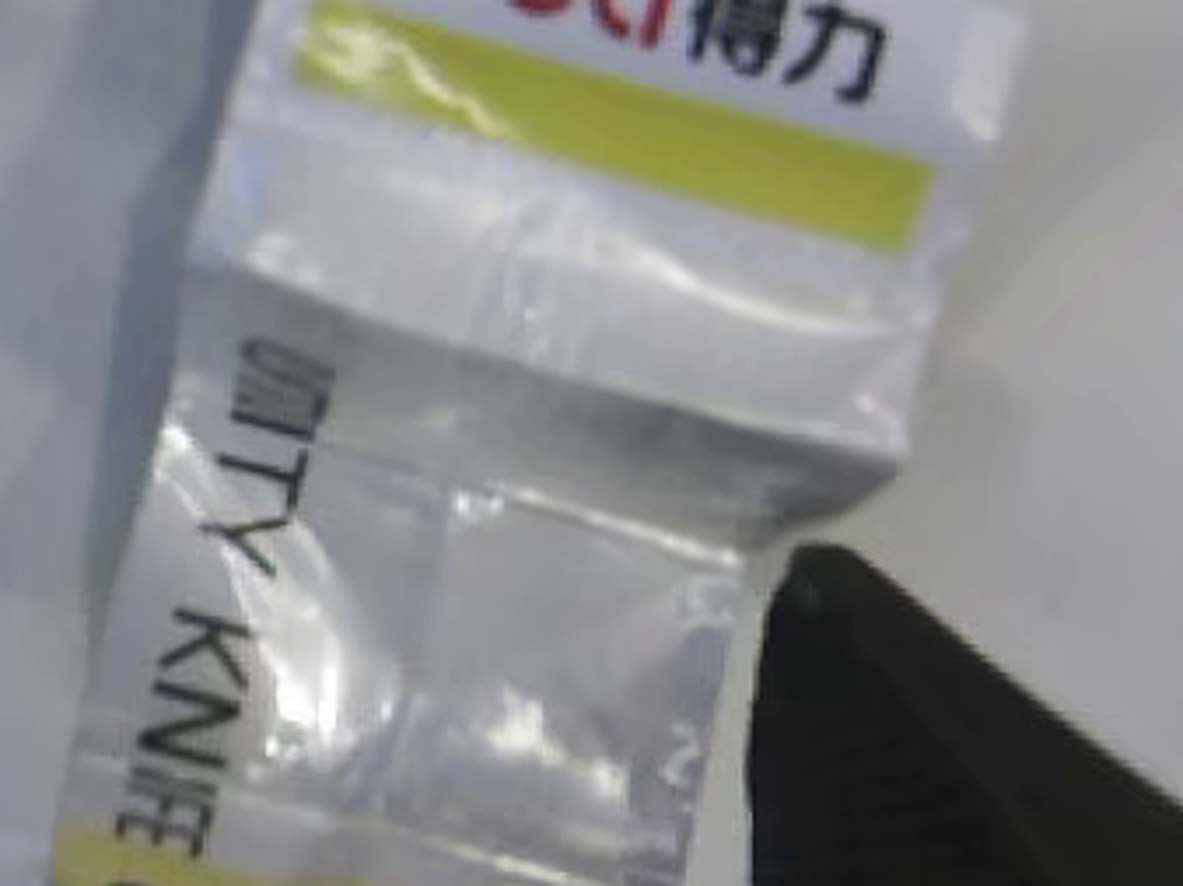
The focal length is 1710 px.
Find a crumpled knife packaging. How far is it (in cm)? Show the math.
Pixel: (565, 344)
Edge pixels: (184, 269), (889, 475)
Apparent size = √((889 - 184)² + (475 - 269)²) = 734 px
True size ≈ 3.9 cm
Distance from the camera = focal length × true size / apparent size = 1710 × 3.9 / 734 = 9.1 cm
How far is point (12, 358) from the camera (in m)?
0.129
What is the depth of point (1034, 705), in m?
0.095
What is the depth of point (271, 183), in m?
0.091
